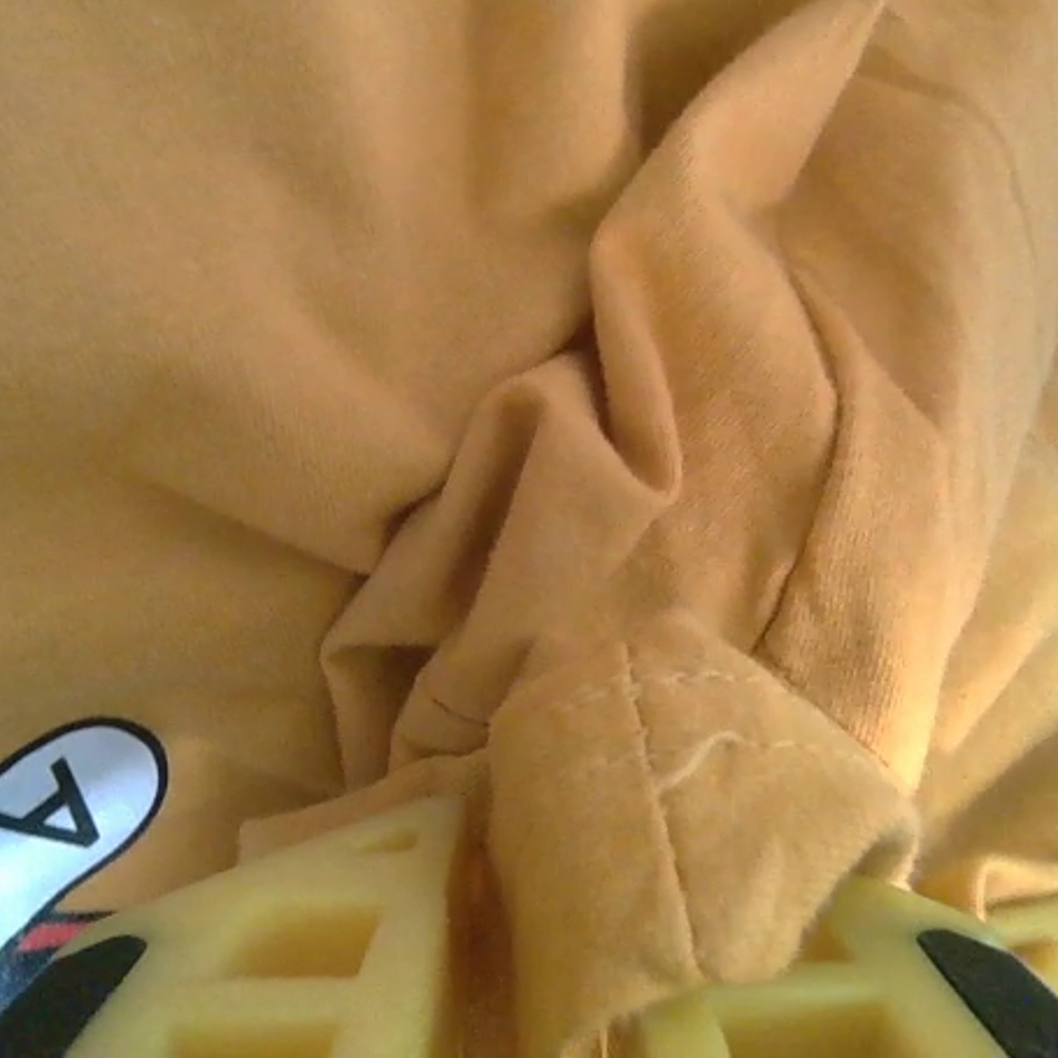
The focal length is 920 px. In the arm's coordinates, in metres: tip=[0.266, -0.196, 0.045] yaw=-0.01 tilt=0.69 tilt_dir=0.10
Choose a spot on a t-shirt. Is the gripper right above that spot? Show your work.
T-shirt: at (689, 782)
Spot straight below the gripper: (397, 733)
Offset right in the image ≈ -0.001 m
Offset up in the image ≈ 0.022 m, ignoring height (the point only appears below the landing spot because of the viewpoint)
Image right, in the arm's axes = (cos(yaw), sin(yaw)) = (cos(-0.01), sin(-0.01)) = (1.000, -0.010)
Image up, in the arm's axes = (-sin(yaw), cos(yaw)) = (0.010, 1.000)
Move = offset right × image right + offset up × image up = -0.001 × (1.000, -0.010) + 0.022 × (0.010, 1.000) = (-0.001, 0.022) m
New position = tip + move = (0.266, -0.196) + (-0.001, 0.022) = (0.265, -0.174) m
Distance to move = √((-0.001)² + 0.022²) = 0.022 m
Lined up (within 0.02 m)? 0.022 ≥ 0.02, so no
